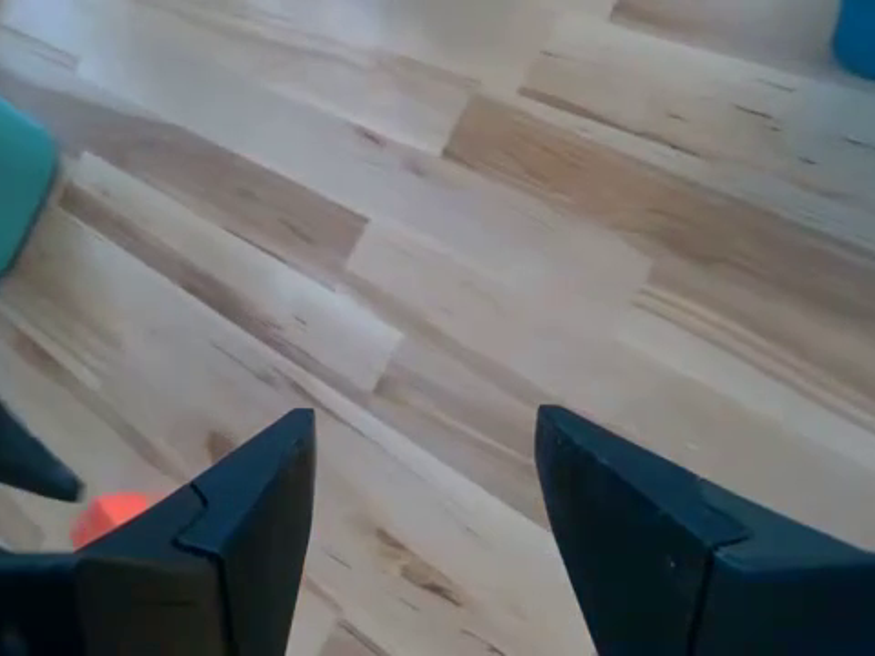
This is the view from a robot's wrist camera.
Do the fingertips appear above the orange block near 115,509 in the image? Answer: Yes.
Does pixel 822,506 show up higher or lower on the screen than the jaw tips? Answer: Pixel 822,506 is lower in the photo.
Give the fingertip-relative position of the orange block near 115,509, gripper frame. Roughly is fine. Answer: The move is 6 inches left, 6 inches down and 7 inches forward.
